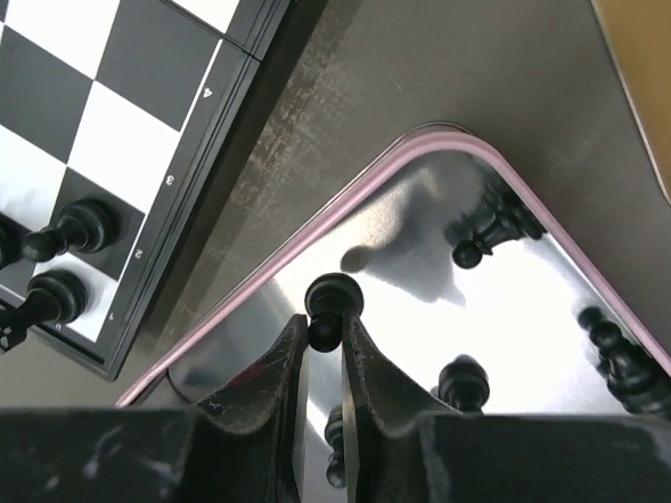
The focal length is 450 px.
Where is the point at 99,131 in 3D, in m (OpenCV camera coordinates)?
(-0.087, -0.044, 0.164)

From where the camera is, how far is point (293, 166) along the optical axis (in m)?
0.178

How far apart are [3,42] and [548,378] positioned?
0.245m

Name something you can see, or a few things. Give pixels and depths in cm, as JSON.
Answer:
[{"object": "board", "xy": [133, 134], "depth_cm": 16.3}, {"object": "pink tin", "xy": [521, 316], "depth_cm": 17.9}, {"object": "black pawn", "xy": [332, 305], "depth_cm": 15.1}]

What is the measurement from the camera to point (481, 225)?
0.170m

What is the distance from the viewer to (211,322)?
0.143m

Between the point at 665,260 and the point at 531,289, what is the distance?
50 mm

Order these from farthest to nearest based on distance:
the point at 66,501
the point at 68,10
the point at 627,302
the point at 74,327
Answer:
the point at 74,327 > the point at 627,302 > the point at 68,10 > the point at 66,501

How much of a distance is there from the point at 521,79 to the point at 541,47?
11 millimetres

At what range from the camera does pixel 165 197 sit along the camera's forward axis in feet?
0.554

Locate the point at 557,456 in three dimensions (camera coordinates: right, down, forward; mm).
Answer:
(16, 15, 32)

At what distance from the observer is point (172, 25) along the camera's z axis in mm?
148

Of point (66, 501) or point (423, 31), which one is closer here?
point (66, 501)

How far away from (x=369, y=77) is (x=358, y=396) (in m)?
0.121

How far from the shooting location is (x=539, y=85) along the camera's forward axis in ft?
0.506

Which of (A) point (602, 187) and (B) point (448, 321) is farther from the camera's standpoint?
(B) point (448, 321)

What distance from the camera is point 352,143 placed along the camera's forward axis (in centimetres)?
17.1

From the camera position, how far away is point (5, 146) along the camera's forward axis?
172 mm
